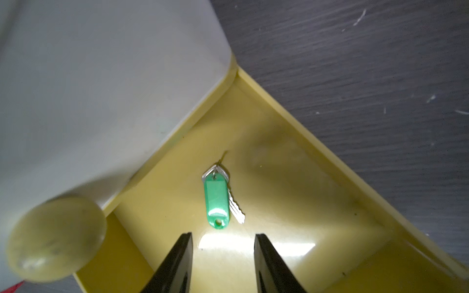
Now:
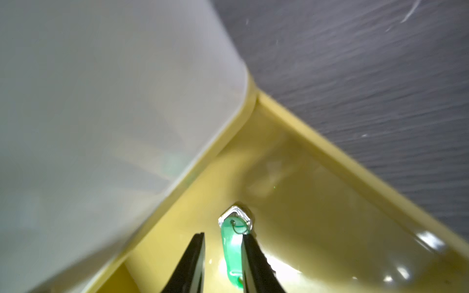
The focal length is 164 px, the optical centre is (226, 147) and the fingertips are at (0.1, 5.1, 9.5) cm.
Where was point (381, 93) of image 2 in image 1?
[332, 80]
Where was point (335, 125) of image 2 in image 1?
[298, 104]
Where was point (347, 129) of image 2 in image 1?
[306, 107]
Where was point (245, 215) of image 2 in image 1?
[223, 172]
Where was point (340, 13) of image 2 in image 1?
[310, 11]
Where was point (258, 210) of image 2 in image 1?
[234, 169]
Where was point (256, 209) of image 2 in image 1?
[232, 168]
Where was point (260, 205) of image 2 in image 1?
[236, 165]
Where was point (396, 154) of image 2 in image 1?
[336, 127]
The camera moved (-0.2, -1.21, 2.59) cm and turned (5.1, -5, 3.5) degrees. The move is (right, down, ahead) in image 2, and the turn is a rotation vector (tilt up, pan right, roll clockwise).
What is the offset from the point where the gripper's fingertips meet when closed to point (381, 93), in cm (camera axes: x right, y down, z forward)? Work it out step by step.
In image 1: (332, 80)
Lens distortion: small
With the camera's turn undone = (332, 80) rotated by (-5.1, 5, -3.5) degrees = (345, 86)
Parallax in x = 345 - 381 = -36 px
Pixels from centre = 345 - 226 = 119 px
Depth = (focal length · move right - pixels from centre · move ahead) / parallax = (164 · (-0.2) - 119 · 2.59) / (-36) = (-32.8 - 308.21) / (-36) = -341.01 / (-36) = 9.5 cm
Right of the camera ≈ 9.0 cm
Down from the camera ≈ -2.9 cm
Offset = (right, down, depth) - fingertips = (9.0, -2.9, 9.5) - (0.1, 5.1, 9.5) = (8.9, -8.0, 0.0) cm
Between the fingers? no
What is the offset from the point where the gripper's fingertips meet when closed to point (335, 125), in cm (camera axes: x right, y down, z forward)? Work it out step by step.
In image 1: (298, 104)
Lens distortion: small
With the camera's turn undone = (298, 104) rotated by (-5.1, 5, -3.5) degrees = (312, 113)
Parallax in x = 312 - 335 = -23 px
Pixels from centre = 312 - 226 = 86 px
Depth = (focal length · move right - pixels from centre · move ahead) / parallax = (164 · (-0.2) - 86 · 2.59) / (-23) = (-32.8 - 222.74) / (-23) = -255.54 / (-23) = 11.1 cm
Right of the camera = (x - centre x) · depth / focal length = (335 - 226) · 11.1 / 164 = 7.4 cm
Down from the camera = (y - centre y) · depth / focal length = (125 - 147) · 11.1 / 164 = -1.5 cm
Offset = (right, down, depth) - fingertips = (7.4, -1.5, 11.1) - (0.1, 5.1, 9.5) = (7.3, -6.6, 1.6) cm
Between the fingers? no
